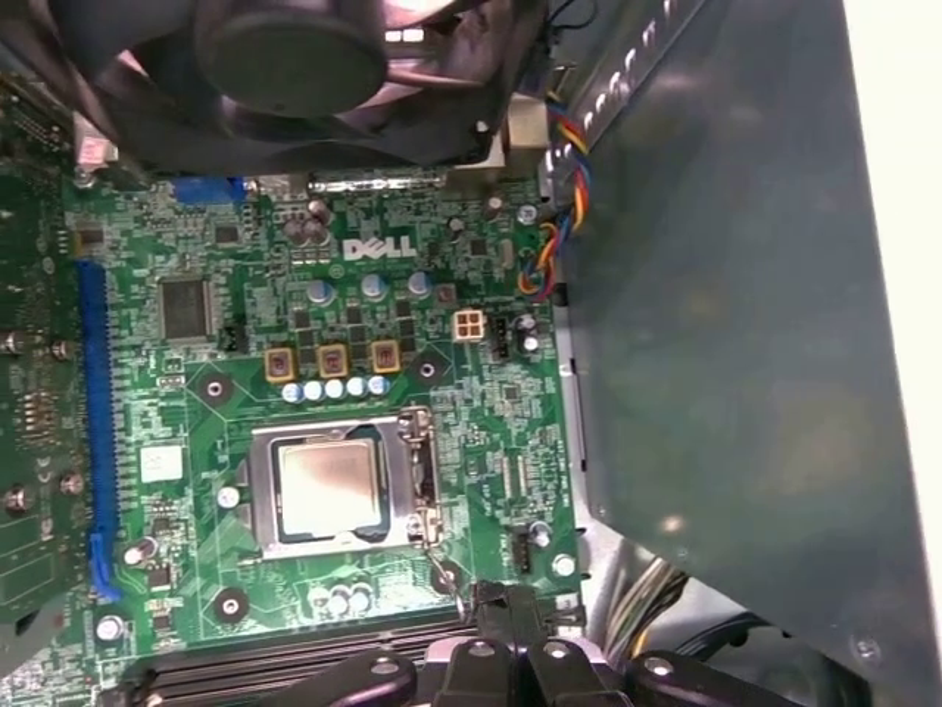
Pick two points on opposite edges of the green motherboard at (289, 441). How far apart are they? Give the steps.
Actual size ~ 16.2 cm
Edge pixels: (92, 443), (563, 439)
Size in the image = sqrt((563 - 92)**2 + (443 - 439)**2) = 471 px
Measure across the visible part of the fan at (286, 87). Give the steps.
Actual size ~ 9.2 cm
Edge pixels: (53, 87), (514, 87)
Size in the image = 514 - 53 = 461 px
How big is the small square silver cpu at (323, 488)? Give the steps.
Actual size ~ 3.3 cm
Edge pixels: (282, 491), (377, 486)
Size in the image = sqrt((377 - 282)**2 + (491 - 486)**2) = 95 px
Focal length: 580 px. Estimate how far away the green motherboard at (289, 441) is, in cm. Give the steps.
Distance from the camera = focal length * actual size / size in the image = 580 * 16.2 / 471 = 19.9 cm
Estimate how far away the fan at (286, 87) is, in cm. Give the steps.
Distance from the camera = focal length * actual size / size in the image = 580 * 9.2 / 461 = 11.6 cm
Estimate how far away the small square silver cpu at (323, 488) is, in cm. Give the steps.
Distance from the camera = focal length * actual size / size in the image = 580 * 3.3 / 95 = 20.1 cm
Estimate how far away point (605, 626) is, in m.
0.223
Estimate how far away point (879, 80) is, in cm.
8.4
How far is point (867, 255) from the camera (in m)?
0.085
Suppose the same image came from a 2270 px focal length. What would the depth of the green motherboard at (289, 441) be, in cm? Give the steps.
Distance from the camera = focal length * actual size / size in the image = 2270 * 16.2 / 471 = 78.1 cm
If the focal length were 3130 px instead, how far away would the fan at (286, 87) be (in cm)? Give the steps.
Distance from the camera = focal length * actual size / size in the image = 3130 * 9.2 / 461 = 62.5 cm
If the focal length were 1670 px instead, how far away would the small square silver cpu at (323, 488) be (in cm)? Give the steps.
Distance from the camera = focal length * actual size / size in the image = 1670 * 3.3 / 95 = 58.0 cm
